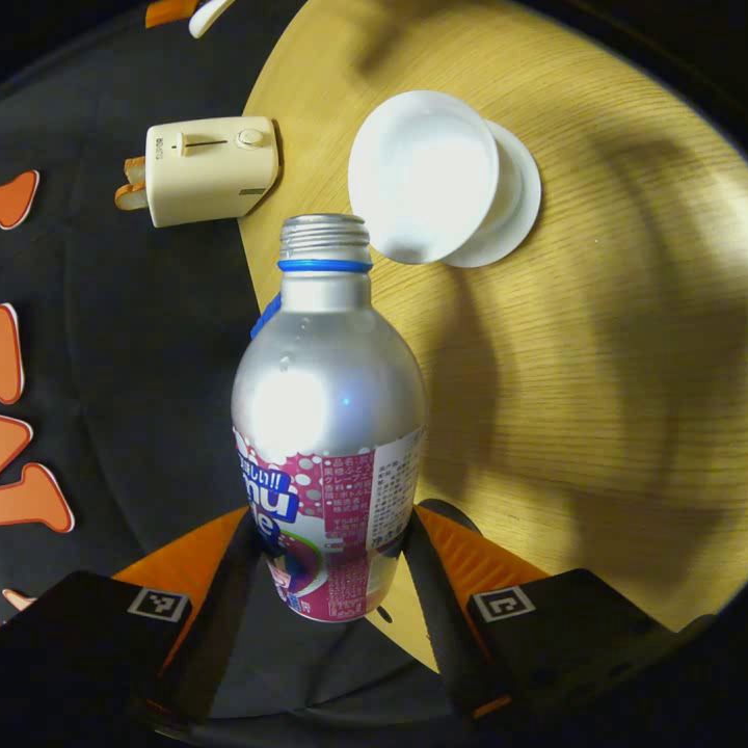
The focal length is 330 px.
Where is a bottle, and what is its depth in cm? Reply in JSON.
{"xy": [326, 388], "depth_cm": 8.2}
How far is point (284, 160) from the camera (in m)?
0.277
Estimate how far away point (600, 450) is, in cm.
10.8
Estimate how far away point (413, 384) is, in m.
0.094
